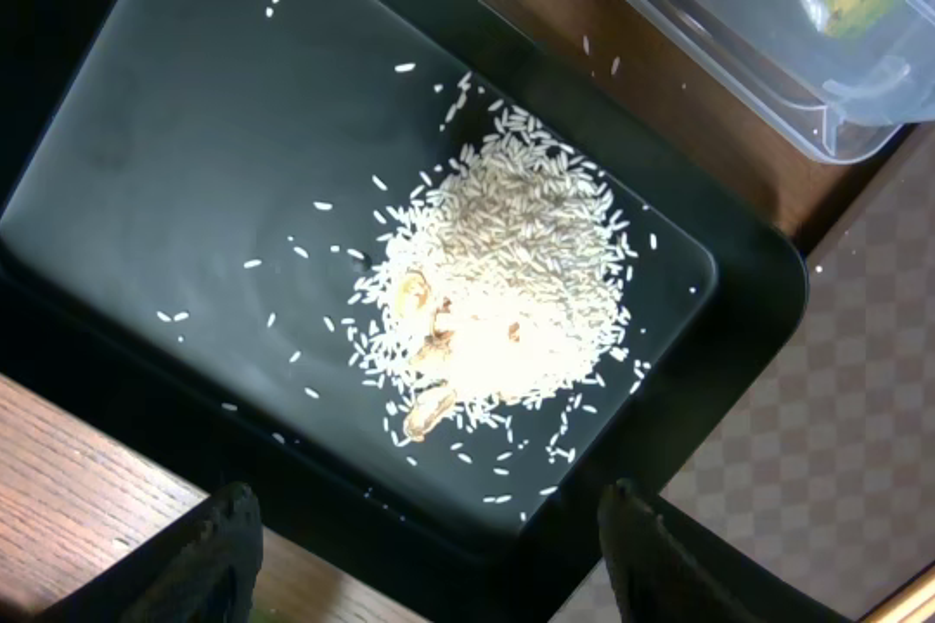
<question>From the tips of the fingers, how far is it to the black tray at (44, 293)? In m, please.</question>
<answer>0.20 meters</answer>
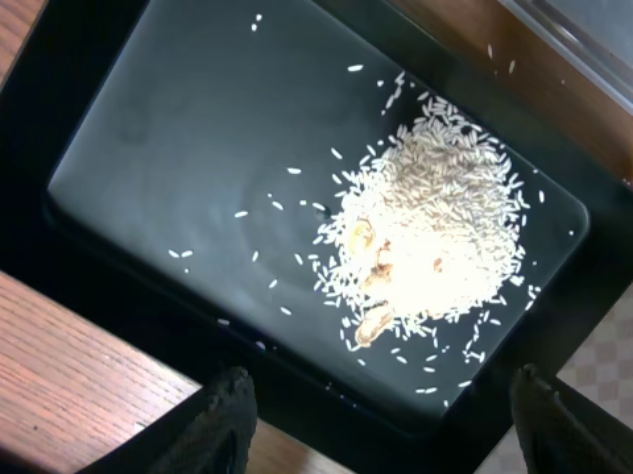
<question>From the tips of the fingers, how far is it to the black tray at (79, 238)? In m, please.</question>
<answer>0.20 meters</answer>
